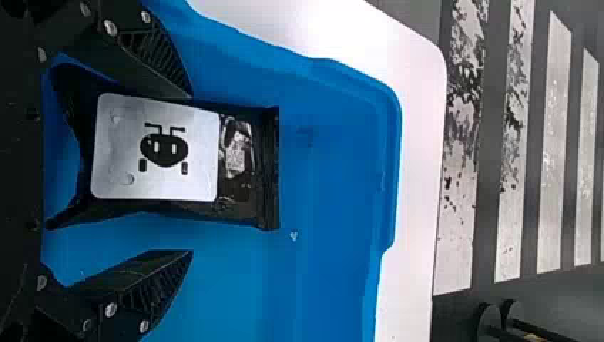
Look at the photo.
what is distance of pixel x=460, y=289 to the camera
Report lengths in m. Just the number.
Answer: 1.85
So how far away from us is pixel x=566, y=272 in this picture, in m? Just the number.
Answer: 2.91
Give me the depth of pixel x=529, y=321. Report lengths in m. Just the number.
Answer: 2.44
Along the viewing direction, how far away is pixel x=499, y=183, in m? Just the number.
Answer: 2.12
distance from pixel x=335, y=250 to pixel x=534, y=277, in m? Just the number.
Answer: 3.04
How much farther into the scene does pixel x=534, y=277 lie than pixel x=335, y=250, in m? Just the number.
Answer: 2.25
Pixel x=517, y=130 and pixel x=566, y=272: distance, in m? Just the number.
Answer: 1.69
